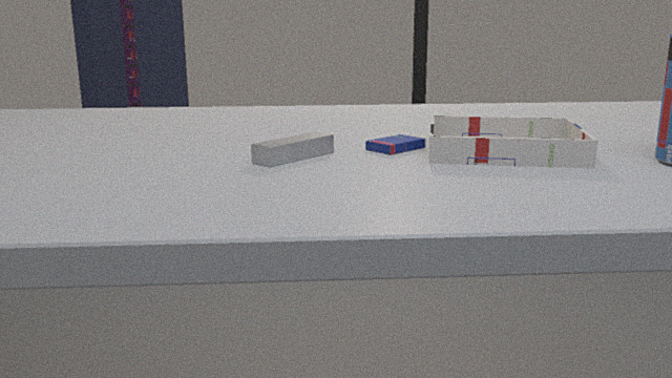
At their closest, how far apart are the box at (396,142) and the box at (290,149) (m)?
0.034 meters.
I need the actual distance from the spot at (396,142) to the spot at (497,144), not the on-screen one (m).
0.106 meters.
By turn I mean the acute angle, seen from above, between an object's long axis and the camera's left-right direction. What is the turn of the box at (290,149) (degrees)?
48 deg.
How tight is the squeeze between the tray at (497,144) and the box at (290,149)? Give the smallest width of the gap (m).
0.096 meters.
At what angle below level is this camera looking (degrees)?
15 deg.
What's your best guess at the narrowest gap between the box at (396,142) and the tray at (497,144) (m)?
0.004 meters.
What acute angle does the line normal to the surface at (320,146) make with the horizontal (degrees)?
0 deg.
